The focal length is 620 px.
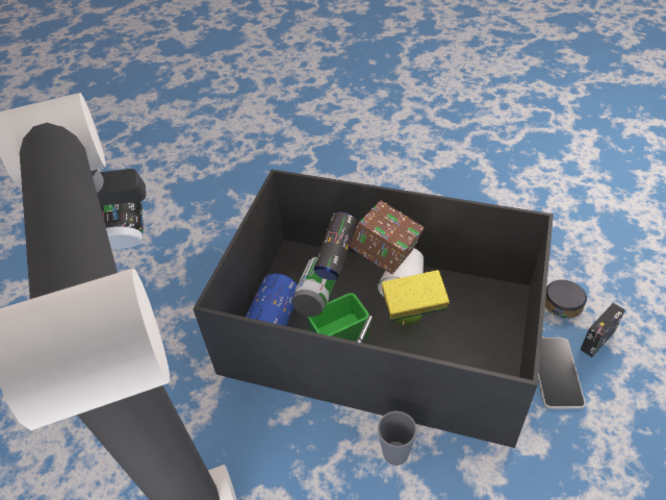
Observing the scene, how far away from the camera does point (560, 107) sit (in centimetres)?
184.5

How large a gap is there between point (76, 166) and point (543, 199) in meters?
1.21

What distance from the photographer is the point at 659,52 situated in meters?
2.02

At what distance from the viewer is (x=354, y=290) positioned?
4.628 ft

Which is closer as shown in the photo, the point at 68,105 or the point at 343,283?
the point at 68,105

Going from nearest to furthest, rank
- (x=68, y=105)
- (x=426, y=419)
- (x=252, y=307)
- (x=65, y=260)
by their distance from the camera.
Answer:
(x=65, y=260) → (x=68, y=105) → (x=426, y=419) → (x=252, y=307)

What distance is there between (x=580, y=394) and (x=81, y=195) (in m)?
0.98

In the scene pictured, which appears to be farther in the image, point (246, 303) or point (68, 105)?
point (246, 303)

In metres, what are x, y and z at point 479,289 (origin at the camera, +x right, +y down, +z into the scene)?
(0.327, 0.087, 1.394)

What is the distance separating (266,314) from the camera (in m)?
1.27

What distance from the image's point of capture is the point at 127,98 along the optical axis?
2002 millimetres

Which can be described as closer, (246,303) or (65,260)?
(65,260)

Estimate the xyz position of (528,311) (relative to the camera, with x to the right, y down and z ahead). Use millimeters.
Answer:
(411, 130, 1314)

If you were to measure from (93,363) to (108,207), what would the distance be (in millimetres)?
629

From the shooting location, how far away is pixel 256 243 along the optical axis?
1.35 metres

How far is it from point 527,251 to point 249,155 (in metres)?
0.83

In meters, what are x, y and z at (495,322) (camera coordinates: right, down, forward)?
(0.347, 0.154, 1.330)

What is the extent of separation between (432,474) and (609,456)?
0.32 meters

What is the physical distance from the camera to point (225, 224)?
158.2cm

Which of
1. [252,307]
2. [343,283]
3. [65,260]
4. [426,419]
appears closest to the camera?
[65,260]

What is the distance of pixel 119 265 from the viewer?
4.940 feet

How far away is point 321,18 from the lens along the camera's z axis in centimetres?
230.0

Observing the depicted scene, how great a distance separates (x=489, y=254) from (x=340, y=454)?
1.752 feet
